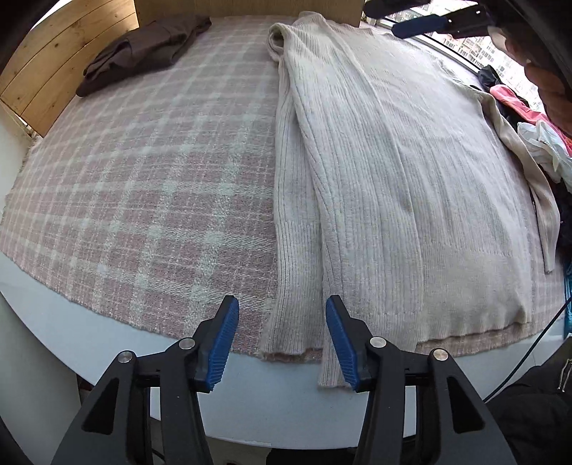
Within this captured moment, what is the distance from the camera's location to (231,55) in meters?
0.199

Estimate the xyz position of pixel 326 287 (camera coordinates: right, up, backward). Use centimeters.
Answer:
(2.5, -2.7, -12.3)

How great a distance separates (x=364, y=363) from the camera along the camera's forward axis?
66 mm

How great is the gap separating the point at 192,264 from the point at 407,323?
141mm

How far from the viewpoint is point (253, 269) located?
0.424ft

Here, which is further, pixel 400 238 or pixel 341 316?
pixel 400 238

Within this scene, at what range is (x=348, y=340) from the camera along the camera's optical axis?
0.252ft

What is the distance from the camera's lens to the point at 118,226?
133 mm

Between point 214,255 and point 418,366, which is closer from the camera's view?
point 418,366

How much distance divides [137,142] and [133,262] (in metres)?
0.114

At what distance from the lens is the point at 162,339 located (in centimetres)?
11.4

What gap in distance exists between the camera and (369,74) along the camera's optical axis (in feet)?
0.630

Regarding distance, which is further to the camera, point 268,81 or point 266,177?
point 268,81

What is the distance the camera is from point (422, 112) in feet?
0.580

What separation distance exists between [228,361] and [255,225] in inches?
3.37

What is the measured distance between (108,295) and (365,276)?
0.176 meters

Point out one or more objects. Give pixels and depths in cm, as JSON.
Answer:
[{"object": "cream ribbed sweater", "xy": [393, 172], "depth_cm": 14.2}, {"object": "plaid cloth", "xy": [143, 186], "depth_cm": 14.2}]

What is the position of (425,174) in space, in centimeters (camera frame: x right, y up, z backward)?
(11.7, 5.4, -14.7)
